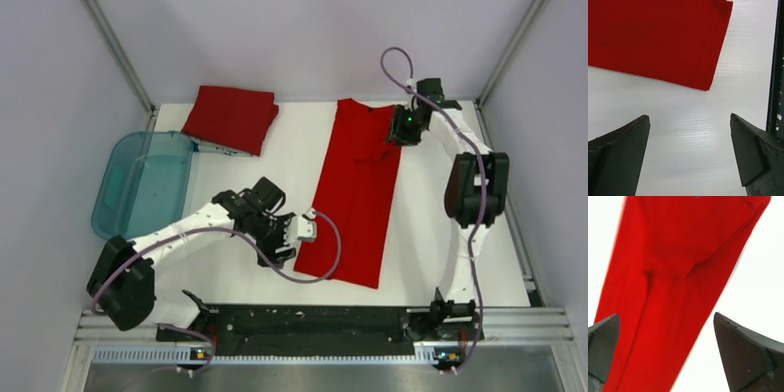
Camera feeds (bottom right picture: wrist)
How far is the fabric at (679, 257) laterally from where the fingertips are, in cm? right 1.8 cm
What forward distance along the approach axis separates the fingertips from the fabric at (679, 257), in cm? roughly 14.4 cm
